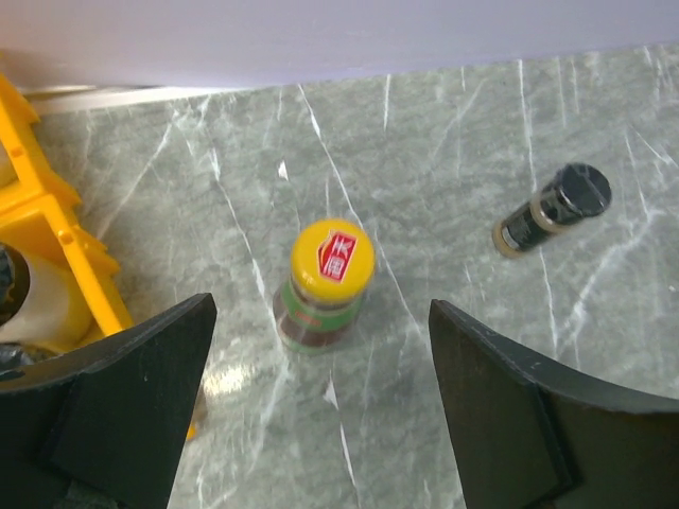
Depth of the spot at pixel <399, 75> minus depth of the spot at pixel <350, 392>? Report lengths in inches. approx. 3.6 in
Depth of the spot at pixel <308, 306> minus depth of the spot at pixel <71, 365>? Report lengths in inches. approx. 3.9 in
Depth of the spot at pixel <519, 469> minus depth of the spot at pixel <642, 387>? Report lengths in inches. approx. -11.1 in
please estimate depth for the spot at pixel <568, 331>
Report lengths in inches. approx. 14.3 in
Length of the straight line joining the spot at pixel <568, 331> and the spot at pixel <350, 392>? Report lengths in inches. approx. 7.9 in
